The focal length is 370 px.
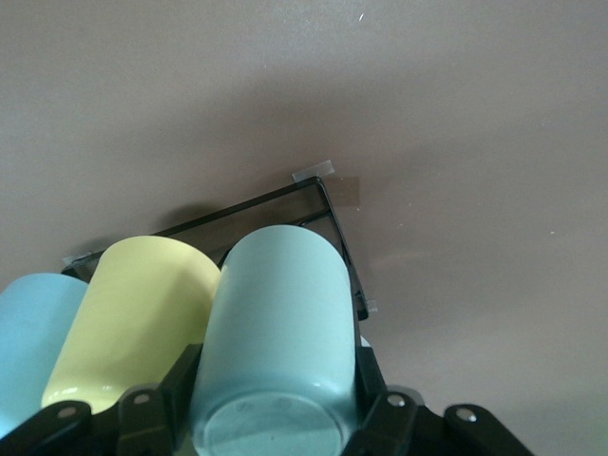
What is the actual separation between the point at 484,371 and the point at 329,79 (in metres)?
0.311

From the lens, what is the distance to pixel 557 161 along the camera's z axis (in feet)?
0.874

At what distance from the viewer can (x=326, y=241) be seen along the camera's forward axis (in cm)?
19.2

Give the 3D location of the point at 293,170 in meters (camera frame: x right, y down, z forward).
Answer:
(-0.010, -0.043, 0.270)

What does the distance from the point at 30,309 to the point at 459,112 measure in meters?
0.294

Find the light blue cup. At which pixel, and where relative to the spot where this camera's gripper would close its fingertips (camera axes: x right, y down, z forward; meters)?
(34, 332), offset (-0.137, -0.003, 0.034)

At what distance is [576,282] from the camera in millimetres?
312

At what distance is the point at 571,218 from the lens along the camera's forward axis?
286 mm

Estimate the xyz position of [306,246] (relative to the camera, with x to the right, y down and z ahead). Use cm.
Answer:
(0.0, 0.8, 17.9)

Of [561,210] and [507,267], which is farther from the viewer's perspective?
[507,267]

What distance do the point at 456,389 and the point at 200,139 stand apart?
33.7 centimetres

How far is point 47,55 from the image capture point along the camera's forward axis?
0.237m

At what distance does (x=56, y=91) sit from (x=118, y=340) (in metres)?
0.187

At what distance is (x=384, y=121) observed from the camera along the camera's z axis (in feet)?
0.836

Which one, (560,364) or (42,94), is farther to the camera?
(560,364)

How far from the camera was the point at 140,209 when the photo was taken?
0.933 feet

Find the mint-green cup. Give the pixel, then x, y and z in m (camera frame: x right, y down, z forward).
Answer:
[277,323], at (-0.011, 0.035, 0.136)

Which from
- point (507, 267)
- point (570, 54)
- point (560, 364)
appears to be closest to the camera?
point (570, 54)

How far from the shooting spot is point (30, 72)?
24.2cm

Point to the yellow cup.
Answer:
(143, 313)
